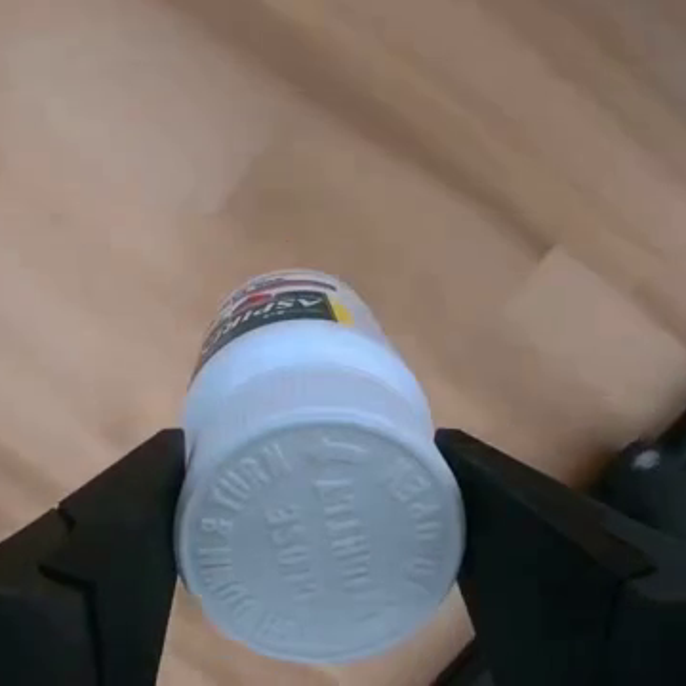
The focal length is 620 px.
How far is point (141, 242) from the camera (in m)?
0.327
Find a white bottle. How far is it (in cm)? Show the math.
Position in the image: (321, 526)
Opposite edges: (187, 466), (446, 466)
Apparent span = 446 - 187 = 259 px
Actual span ≈ 3.6 cm
Distance from the camera = focal length × actual span / apparent span = 620 × 3.6 / 259 = 8.6 cm
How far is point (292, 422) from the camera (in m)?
0.083
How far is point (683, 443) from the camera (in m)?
0.331
